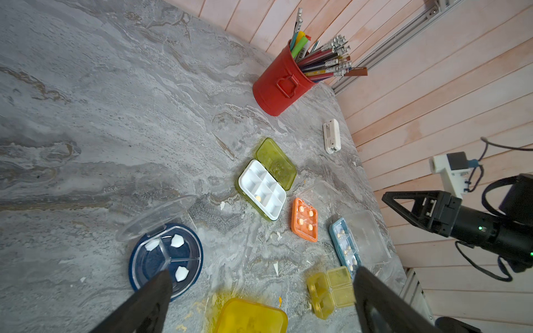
<question>Which direction on screen, down or up, brings the lid @ [271, 155] to the orange box @ [300, 229]?
(A) up
(B) down</question>
<answer>B</answer>
<question>Which sideways move, left or right, lines the gripper up with the orange box @ [300, 229]?
(A) right
(B) left</question>
<answer>A</answer>
<question>Is the lid @ [271, 155] to the left or right of the gripper in the image?
(A) left
(B) right</question>
<answer>B</answer>
